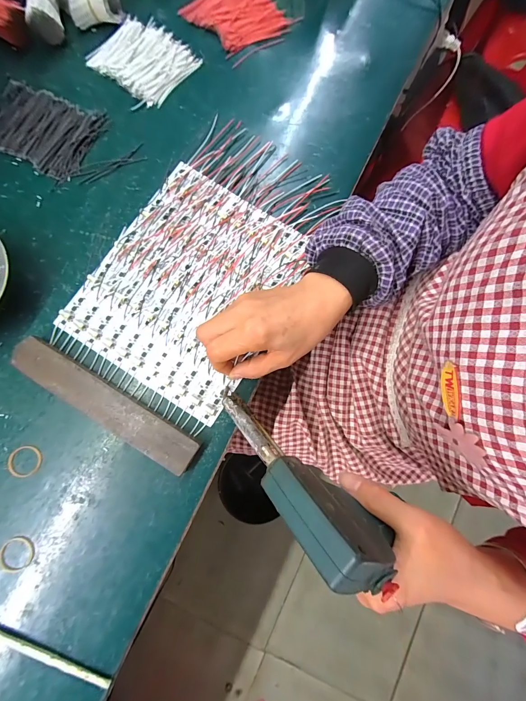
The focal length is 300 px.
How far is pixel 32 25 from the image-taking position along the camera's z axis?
1.148 feet

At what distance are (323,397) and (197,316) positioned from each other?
19.8cm

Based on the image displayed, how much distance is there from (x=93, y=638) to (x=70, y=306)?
308 mm

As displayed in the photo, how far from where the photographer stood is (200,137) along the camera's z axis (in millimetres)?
357

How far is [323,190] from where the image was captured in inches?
13.79

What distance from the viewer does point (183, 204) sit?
340mm

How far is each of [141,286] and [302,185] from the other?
0.712 feet

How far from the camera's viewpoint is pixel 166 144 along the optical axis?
0.35m

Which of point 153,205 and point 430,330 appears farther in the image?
point 153,205

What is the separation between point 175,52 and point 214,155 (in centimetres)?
14.6

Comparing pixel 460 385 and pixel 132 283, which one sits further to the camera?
pixel 132 283

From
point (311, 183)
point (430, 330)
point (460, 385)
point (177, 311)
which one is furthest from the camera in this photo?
point (311, 183)

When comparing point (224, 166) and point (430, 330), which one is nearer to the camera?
point (430, 330)

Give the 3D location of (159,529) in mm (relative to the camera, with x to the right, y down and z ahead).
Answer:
(-98, 169, 283)

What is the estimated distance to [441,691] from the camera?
941 mm

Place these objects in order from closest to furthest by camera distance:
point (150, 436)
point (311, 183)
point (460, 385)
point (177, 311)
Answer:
1. point (460, 385)
2. point (150, 436)
3. point (177, 311)
4. point (311, 183)

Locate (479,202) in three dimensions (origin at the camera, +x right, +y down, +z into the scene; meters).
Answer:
(0.206, -0.141, 0.286)

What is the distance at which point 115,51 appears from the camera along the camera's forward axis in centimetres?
36.5

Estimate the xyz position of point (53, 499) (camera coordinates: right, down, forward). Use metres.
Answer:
(-0.196, 0.140, 0.282)

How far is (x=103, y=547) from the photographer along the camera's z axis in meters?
0.28

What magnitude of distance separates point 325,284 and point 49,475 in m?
0.31

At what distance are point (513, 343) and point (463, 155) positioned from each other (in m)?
0.21

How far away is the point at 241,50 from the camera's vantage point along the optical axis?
376mm
